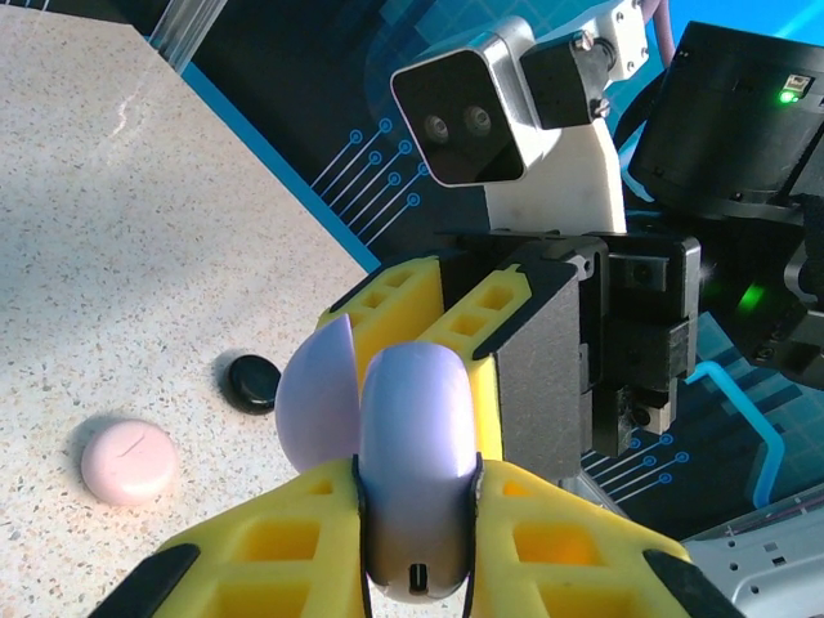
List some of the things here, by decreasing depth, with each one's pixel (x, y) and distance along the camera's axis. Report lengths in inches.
black round object: [252, 381], 14.7 in
pink round object: [130, 462], 10.8 in
black round object: [437, 129], 6.4 in
black round object: [477, 120], 5.8 in

